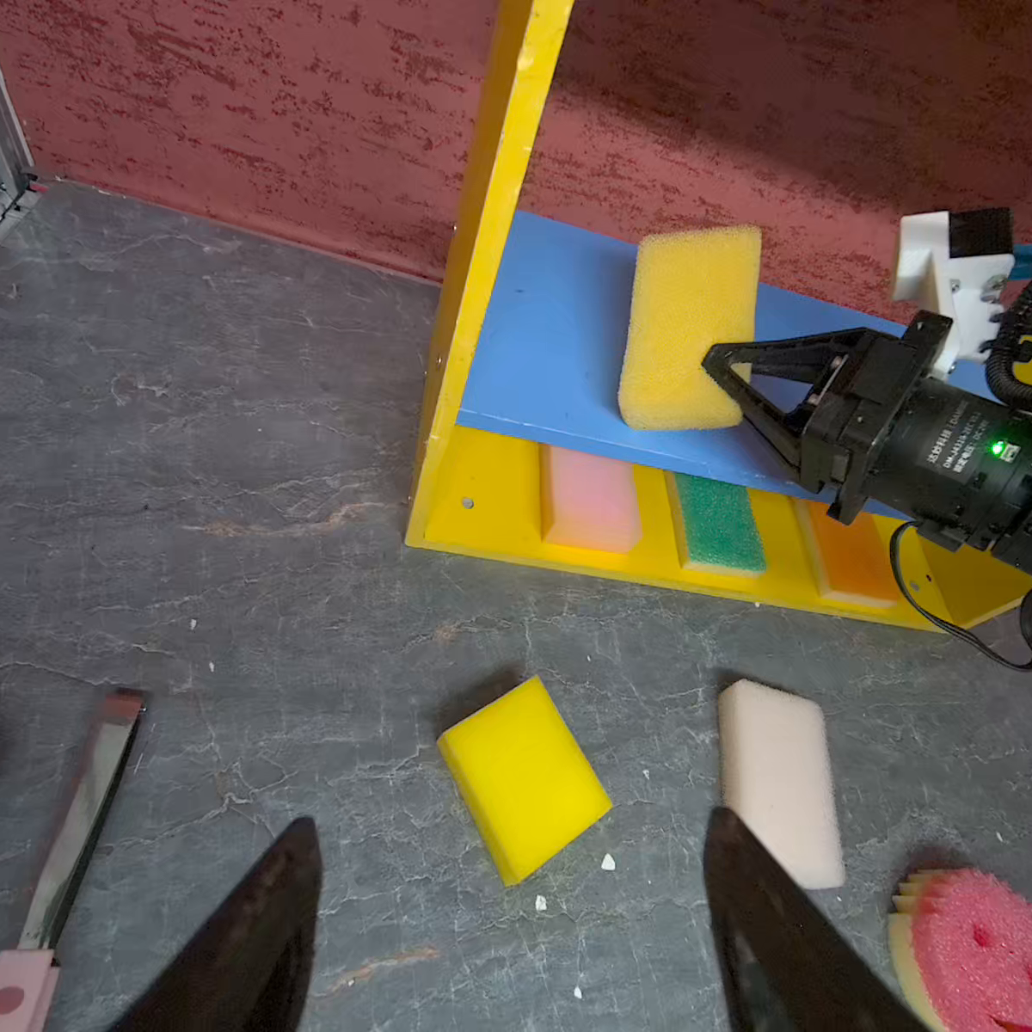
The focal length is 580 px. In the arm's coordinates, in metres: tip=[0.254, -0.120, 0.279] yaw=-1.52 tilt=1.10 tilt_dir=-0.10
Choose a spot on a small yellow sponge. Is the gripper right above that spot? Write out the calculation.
Small yellow sponge: pixel (521, 771)
Spot straight below the gripper: (361, 921)
Offset right in the image ~ 0.081 m
Offset up in the image ~ 0.067 m
Image right, in the arm's axes = (cos(yaw), sin(yaw)) = (cos(-1.52), sin(-1.52)) = (0.051, -0.999)
Image up, in the arm's axes = (-sin(yaw), cos(yaw)) = (0.999, 0.051)
Move = offset right * image right + offset up * image up = 0.081 * (0.051, -0.999) + 0.067 * (0.999, 0.051) = (0.071, -0.078) m
Target = tip + move = (0.254, -0.120) + (0.071, -0.078) = (0.325, -0.198) m
Length of the move = sqrt(0.071**2 + (-0.078)**2) = 0.105 m
Lined up (within 0.02 m)? 0.105 >= 0.02, so no
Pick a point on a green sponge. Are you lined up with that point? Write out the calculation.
Green sponge: pixel (716, 531)
Spot straight below the gripper: (361, 921)
Offset right in the image ~ 0.250 m
Offset up in the image ~ 0.249 m
Image right, in the arm's axes = (cos(yaw), sin(yaw)) = (cos(-1.52), sin(-1.52)) = (0.051, -0.999)
Image up, in the arm's axes = (-sin(yaw), cos(yaw)) = (0.999, 0.051)
Move = offset right * image right + offset up * image up = 0.250 * (0.051, -0.999) + 0.249 * (0.999, 0.051) = (0.262, -0.237) m
Target = tip + move = (0.254, -0.120) + (0.262, -0.237) = (0.516, -0.357) m
Length of the move = sqrt(0.262**2 + (-0.237)**2) = 0.353 m
Lined up (within 0.02 m)? 0.353 >= 0.02, so no
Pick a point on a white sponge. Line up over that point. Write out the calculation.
White sponge: pixel (773, 740)
Spot straight below the gripper: (361, 921)
Offset right in the image ~ 0.263 m
Offset up in the image ~ 0.096 m
Image right, in the arm's axes = (cos(yaw), sin(yaw)) = (cos(-1.52), sin(-1.52)) = (0.051, -0.999)
Image up, in the arm's axes = (-sin(yaw), cos(yaw)) = (0.999, 0.051)
Move = offset right * image right + offset up * image up = 0.263 * (0.051, -0.999) + 0.096 * (0.999, 0.051) = (0.109, -0.258) m
Target = tip + move = (0.254, -0.120) + (0.109, -0.258) = (0.363, -0.378) m
Length of the move = sqrt(0.109**2 + (-0.258)**2) = 0.280 m
Lined up before the move (within 0.02 m)? 0.280 >= 0.02, so no
